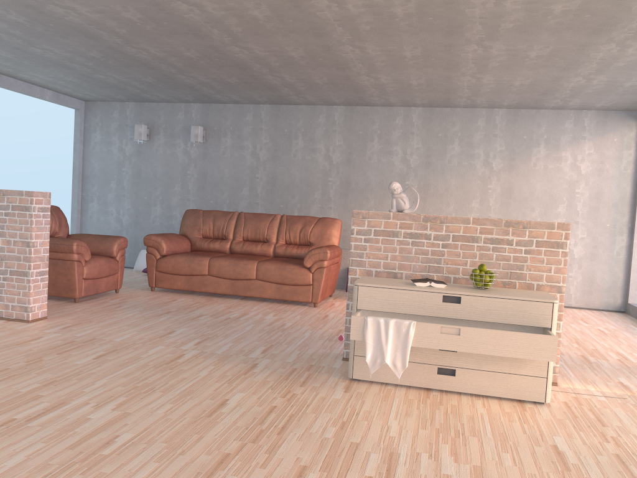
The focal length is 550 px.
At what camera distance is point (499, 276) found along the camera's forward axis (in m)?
3.63

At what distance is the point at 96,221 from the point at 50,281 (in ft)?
10.5

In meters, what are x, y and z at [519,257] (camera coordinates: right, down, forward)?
(1.31, 0.12, 3.59)

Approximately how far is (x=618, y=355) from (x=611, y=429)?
1908 mm

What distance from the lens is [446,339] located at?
3.06 m

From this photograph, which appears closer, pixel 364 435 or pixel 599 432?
pixel 364 435

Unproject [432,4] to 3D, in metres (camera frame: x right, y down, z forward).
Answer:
(0.76, -1.58, 3.71)

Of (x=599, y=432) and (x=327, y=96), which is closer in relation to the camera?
(x=599, y=432)

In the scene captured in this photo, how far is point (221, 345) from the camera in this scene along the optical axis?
408 cm

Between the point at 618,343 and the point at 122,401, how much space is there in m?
4.28

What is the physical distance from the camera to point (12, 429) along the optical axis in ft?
7.98

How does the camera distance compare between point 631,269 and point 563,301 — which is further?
point 631,269

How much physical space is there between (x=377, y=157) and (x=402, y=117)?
609 millimetres

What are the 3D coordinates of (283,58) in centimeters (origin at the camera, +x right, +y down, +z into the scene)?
(-34, -173, 530)

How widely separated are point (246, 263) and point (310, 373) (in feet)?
8.82

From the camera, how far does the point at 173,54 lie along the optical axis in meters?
5.38

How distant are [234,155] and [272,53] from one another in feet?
9.38

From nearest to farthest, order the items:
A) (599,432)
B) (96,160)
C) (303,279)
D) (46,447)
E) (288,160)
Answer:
(46,447) → (599,432) → (303,279) → (288,160) → (96,160)

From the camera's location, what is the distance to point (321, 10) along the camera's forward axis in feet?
13.0

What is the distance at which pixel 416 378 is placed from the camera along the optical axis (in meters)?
3.32

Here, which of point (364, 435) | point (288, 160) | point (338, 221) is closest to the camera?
point (364, 435)

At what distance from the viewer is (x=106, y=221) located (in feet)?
27.4

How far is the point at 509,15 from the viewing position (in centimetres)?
384
